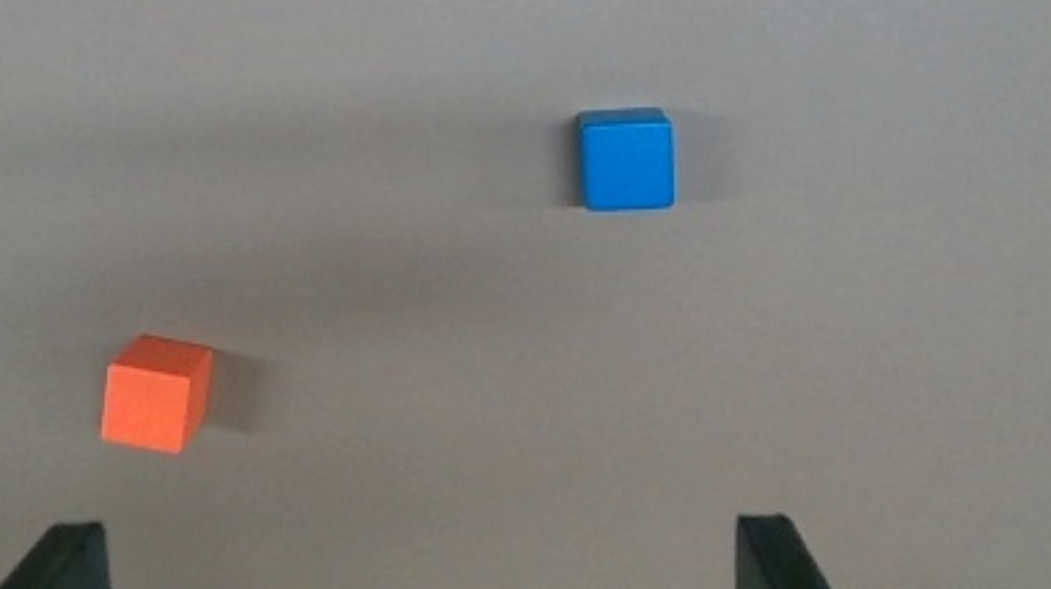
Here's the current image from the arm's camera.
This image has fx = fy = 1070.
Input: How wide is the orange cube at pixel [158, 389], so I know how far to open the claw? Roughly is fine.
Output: Approximately 6 cm.
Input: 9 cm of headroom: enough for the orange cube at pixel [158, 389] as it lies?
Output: Yes.
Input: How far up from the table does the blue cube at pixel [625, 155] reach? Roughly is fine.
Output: Its top is 5 cm up.
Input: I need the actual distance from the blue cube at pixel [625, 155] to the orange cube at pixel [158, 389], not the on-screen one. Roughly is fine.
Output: I'd say 31 cm.
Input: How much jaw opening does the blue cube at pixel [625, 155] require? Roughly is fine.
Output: Best guess: 5 cm.
